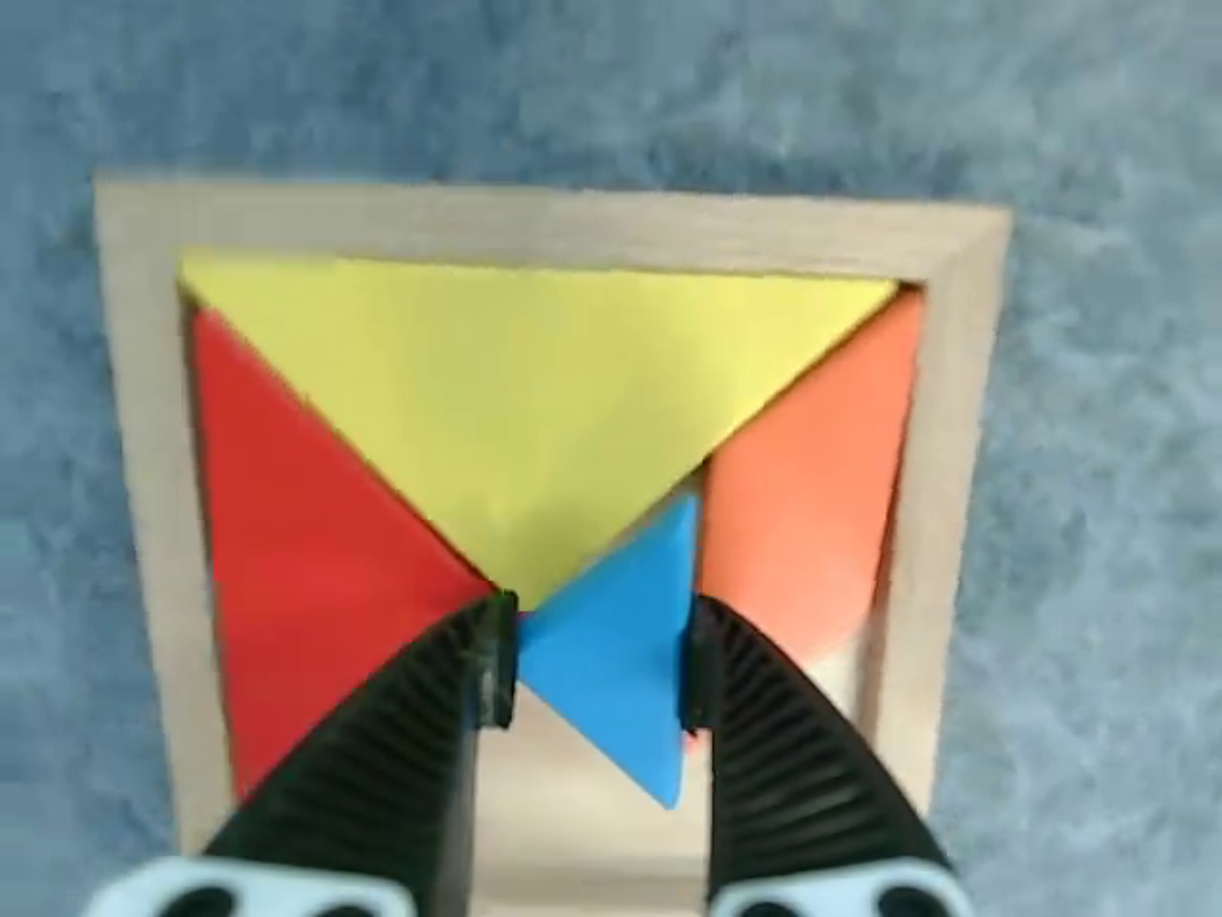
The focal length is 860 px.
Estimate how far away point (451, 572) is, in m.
0.126
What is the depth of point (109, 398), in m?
0.131
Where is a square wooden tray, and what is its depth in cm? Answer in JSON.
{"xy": [556, 228], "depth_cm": 11.3}
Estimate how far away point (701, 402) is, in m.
0.117
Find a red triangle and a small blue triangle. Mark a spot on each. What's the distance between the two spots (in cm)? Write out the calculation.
Red triangle: at (316, 554), depth ≈ 12.6 cm
Small blue triangle: at (611, 709), depth ≈ 11.6 cm
Gap across the image ≈ 4.8 cm
Depth gap = 12.6 − 11.6 = 1.0 cm
Straight-line distance = √(gap across the image² + depth gap²) = √(4.8² + 1.0²) = 4.9 cm
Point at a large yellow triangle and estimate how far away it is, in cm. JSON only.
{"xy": [537, 402], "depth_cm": 11.9}
